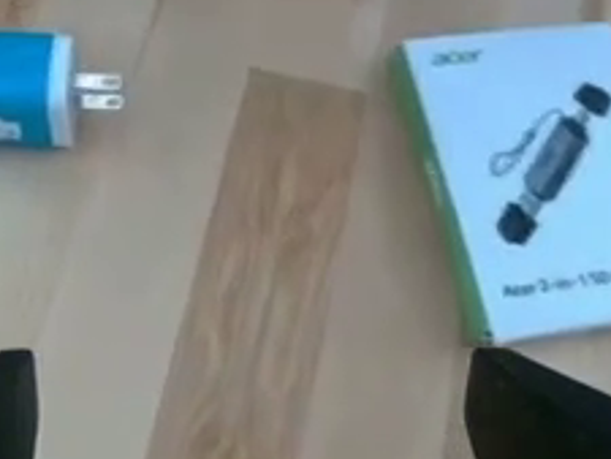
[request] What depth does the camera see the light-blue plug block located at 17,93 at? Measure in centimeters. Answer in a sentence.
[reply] Relative to the camera, the light-blue plug block located at 17,93 sits at a depth of 28.4 centimeters.
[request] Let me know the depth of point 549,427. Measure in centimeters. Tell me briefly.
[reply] Point 549,427 is at a depth of 9.1 centimeters.
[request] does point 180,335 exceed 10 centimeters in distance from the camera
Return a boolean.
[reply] true
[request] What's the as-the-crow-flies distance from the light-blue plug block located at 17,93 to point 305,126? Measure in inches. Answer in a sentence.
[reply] A straight line from the light-blue plug block located at 17,93 to point 305,126 would be 4.3 inches long.
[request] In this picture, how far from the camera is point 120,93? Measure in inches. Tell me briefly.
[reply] Measured from the camera, point 120,93 is 12.6 inches away.
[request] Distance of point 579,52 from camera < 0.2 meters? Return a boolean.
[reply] false
